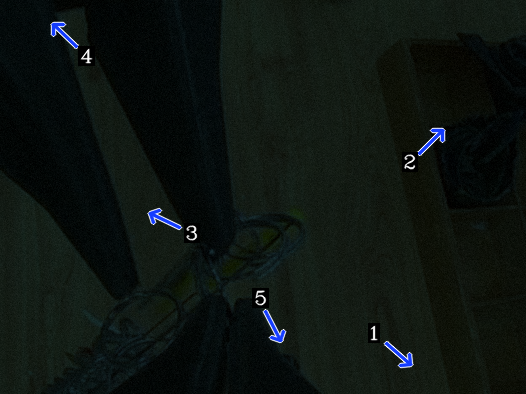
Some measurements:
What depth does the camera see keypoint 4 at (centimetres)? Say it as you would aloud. Twelve centimetres
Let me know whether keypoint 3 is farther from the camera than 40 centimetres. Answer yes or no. Yes
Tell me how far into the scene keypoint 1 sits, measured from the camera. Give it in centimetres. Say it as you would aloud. Fifty-eight centimetres
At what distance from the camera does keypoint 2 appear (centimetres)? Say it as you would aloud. Sixty-one centimetres
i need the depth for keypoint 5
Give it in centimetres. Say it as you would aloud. Fifty-four centimetres
